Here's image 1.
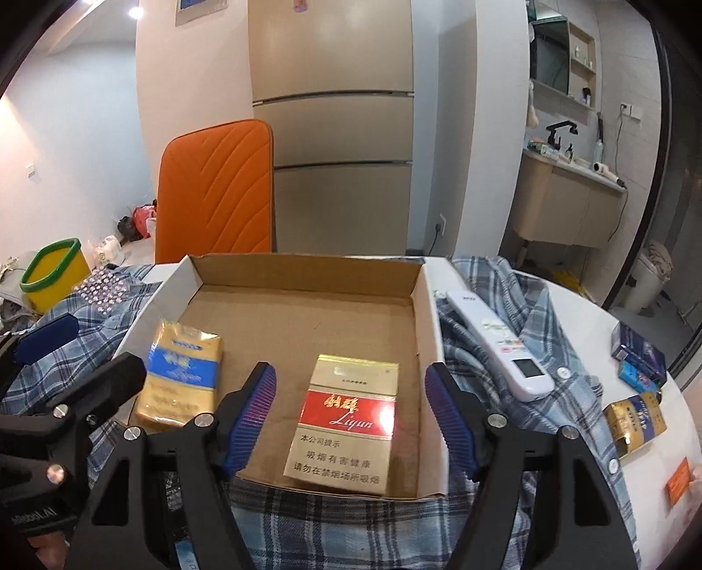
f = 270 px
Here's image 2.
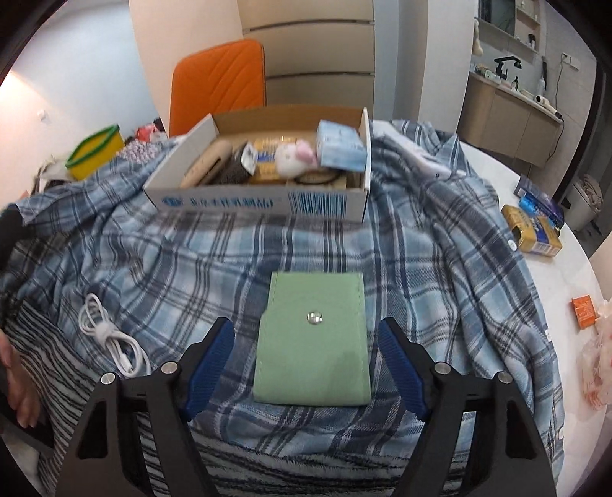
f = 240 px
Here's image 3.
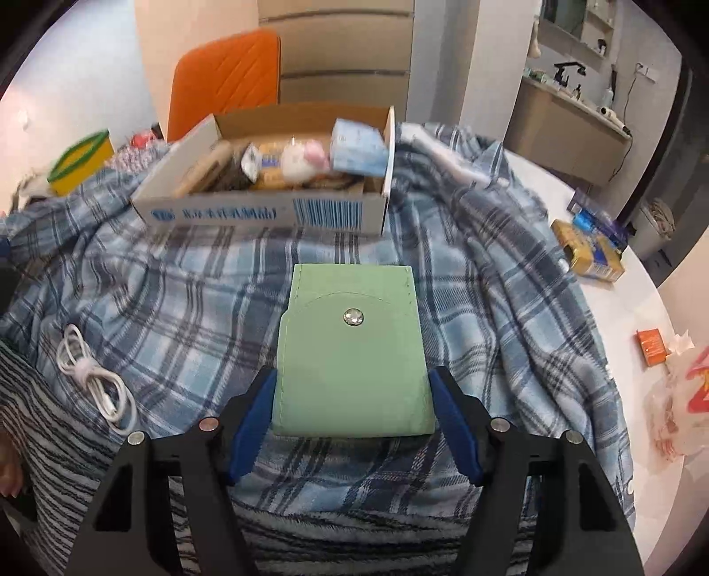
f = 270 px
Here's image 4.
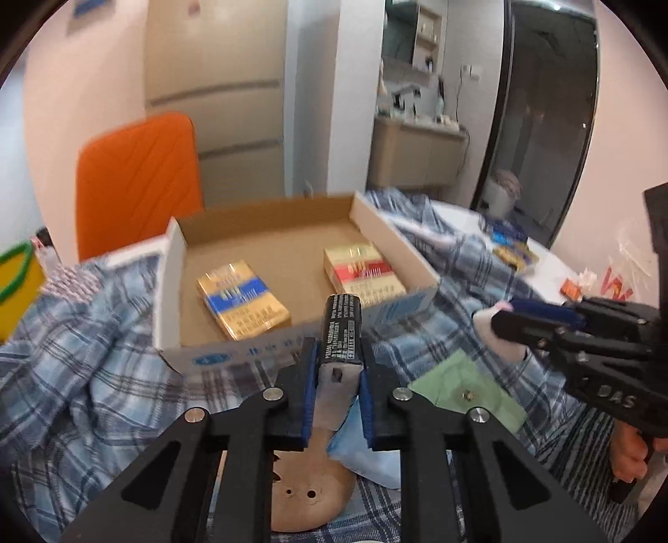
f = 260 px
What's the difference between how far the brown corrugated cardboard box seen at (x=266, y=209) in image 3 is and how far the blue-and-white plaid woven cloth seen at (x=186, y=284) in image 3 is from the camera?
2.7 cm
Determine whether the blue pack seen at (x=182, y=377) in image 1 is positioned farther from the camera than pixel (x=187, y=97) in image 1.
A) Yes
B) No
B
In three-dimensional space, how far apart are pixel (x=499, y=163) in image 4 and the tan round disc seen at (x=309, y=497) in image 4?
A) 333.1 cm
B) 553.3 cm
A
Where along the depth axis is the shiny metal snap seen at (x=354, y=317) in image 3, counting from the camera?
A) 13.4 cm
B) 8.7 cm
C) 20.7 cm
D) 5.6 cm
A
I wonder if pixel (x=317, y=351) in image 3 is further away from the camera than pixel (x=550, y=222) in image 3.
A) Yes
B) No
B
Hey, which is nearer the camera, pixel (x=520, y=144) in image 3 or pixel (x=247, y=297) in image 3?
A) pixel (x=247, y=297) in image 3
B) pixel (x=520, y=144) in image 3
A
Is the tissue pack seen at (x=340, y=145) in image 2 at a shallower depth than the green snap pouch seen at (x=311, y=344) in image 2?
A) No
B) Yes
A
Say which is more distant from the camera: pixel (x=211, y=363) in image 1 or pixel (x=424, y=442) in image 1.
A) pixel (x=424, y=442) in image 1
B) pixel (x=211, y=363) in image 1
B
